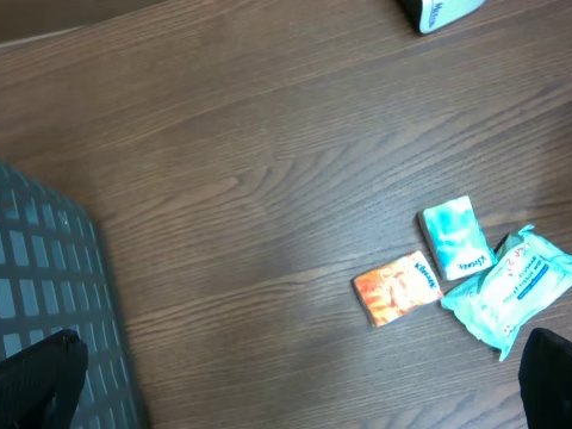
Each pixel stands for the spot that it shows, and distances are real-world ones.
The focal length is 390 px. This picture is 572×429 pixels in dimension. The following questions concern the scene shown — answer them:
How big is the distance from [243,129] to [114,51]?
20.2 cm

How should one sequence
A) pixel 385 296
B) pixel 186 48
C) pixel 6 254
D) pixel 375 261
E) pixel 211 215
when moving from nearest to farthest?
pixel 6 254 < pixel 385 296 < pixel 375 261 < pixel 211 215 < pixel 186 48

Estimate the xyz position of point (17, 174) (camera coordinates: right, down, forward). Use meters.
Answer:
(-0.210, -0.031, 0.303)

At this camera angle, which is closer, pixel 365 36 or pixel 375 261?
pixel 375 261

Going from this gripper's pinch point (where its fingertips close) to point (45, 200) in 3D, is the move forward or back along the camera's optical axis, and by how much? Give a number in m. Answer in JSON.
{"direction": "forward", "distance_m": 0.240}

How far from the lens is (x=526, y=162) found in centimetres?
41.0

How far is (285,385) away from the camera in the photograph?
0.40 m

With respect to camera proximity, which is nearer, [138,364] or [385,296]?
[385,296]

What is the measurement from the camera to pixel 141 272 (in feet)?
1.44

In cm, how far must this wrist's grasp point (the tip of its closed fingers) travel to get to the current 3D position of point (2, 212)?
26.7

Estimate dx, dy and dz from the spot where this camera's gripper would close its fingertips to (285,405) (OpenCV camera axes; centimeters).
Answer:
(-0.1, 16.3, 30.1)

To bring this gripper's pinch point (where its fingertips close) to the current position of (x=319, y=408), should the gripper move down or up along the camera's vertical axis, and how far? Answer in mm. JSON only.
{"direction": "down", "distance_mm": 164}

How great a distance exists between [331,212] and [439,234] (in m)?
0.11

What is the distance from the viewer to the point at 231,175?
445 millimetres

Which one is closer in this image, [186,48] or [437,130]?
[437,130]

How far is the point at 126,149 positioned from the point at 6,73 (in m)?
0.21

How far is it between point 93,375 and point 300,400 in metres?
0.34

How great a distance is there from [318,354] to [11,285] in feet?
0.91

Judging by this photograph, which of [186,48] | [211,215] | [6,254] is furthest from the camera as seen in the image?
[186,48]

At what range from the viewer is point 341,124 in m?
0.44

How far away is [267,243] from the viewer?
1.401 ft

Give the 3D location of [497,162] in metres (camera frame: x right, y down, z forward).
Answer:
(0.229, -0.056, 0.414)

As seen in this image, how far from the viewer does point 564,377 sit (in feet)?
0.24

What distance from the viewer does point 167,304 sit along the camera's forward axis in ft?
1.40

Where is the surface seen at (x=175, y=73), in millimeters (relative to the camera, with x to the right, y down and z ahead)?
(-135, -173, 475)

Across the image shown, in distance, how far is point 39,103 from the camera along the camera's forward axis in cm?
49.0

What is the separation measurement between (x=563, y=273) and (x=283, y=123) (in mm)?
326
